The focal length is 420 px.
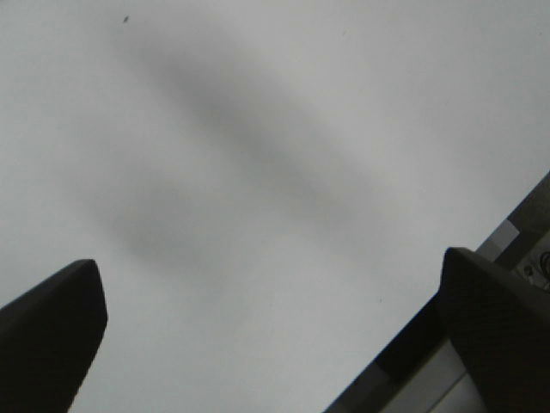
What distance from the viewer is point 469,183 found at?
278 mm

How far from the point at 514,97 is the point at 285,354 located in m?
0.222

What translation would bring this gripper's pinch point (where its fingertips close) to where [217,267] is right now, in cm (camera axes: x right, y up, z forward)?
(-3.3, -1.6, 13.3)

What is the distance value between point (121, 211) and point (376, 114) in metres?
0.168

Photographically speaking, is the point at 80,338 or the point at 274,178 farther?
the point at 274,178

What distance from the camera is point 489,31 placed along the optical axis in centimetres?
28.2

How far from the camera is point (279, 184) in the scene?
262 mm

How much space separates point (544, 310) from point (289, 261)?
0.184m

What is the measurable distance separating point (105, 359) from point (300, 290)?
0.120 m

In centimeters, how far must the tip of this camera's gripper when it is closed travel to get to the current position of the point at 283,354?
15.4

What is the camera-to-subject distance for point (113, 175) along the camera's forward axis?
24.7cm

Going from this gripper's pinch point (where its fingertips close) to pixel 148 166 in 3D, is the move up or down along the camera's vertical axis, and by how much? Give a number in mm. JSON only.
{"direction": "up", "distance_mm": 44}

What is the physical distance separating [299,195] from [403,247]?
0.246 ft

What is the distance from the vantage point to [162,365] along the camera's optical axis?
25.0 cm

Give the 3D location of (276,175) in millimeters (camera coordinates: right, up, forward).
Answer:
(2, 8, 262)

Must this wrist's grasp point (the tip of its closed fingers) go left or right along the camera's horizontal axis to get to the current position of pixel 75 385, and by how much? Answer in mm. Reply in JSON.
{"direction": "left", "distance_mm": 48}

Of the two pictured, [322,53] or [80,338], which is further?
[322,53]

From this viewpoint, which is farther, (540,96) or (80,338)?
(540,96)

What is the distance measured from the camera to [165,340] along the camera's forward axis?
9.83 inches

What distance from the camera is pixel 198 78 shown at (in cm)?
25.5

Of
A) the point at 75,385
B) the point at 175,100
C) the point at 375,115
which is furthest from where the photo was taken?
the point at 375,115

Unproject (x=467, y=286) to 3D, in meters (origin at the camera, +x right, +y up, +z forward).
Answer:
(0.049, -0.025, 0.107)

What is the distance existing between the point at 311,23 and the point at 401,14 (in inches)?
2.38

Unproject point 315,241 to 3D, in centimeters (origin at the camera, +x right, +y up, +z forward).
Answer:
(2.6, -3.4, 26.5)

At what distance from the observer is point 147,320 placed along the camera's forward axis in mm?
249

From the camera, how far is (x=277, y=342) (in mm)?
259

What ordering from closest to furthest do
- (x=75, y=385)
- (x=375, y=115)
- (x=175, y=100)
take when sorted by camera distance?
(x=75, y=385) < (x=175, y=100) < (x=375, y=115)
